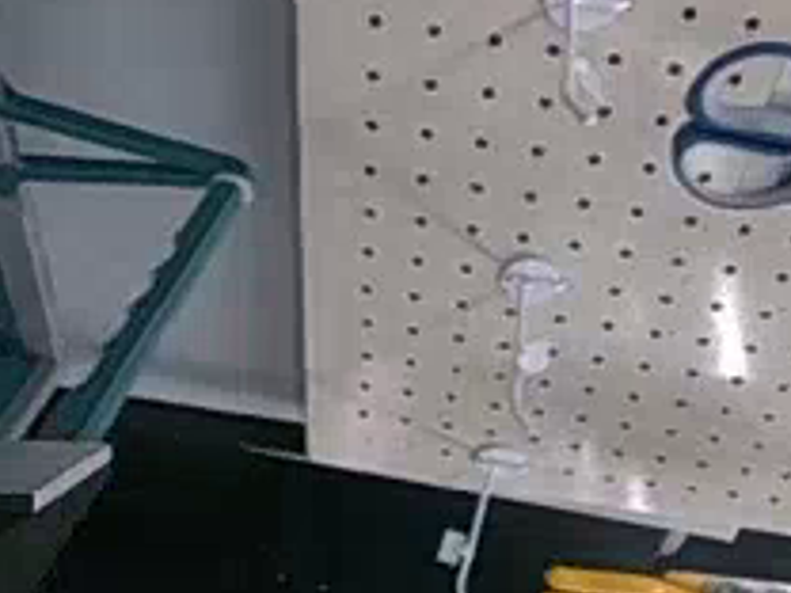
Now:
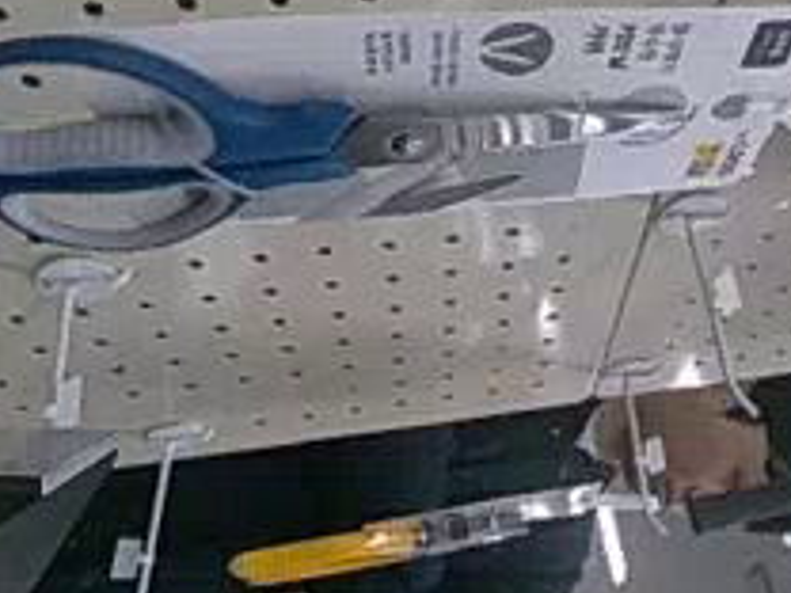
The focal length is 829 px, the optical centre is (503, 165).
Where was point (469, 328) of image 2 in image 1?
[786, 421]
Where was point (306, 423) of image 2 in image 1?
[605, 485]
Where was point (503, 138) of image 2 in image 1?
out of view
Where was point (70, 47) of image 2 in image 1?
out of view
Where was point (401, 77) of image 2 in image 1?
out of view
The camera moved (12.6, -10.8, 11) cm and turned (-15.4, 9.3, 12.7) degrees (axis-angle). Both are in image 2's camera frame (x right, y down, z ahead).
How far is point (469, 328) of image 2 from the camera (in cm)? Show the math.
Same point in image 1: (786, 421)
Lens distortion: small
Corrected for the turn = (786, 421) rotated by (15.4, -9.3, -12.7) degrees = (657, 138)
Parallax in y = 138 − 328 = -190 px
Pixels from centre = 138 − 165 = -27 px
Depth = (focal length × move down − pixels from centre × move ahead) / parallax = (829 × (-10.8) − (-27) × 11) / (-190) = (-8953.2 − (-297)) / (-190) = -8656.2 / (-190) = 45.6 cm
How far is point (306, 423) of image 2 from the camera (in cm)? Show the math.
Same point in image 1: (605, 485)
Lens distortion: small
Corrected for the turn = (605, 485) rotated by (15.4, -9.3, -12.7) degrees = (507, 234)
Parallax in x = 507 − 306 = 201 px
Pixels from centre = 507 − 503 = 4 px
Depth = (focal length × move right − pixels from centre × move ahead) / parallax = (829 × 12.6 − 4 × 11) / 201 = (10445.4 − 44) / 201 = 10401.4 / 201 = 51.7 cm
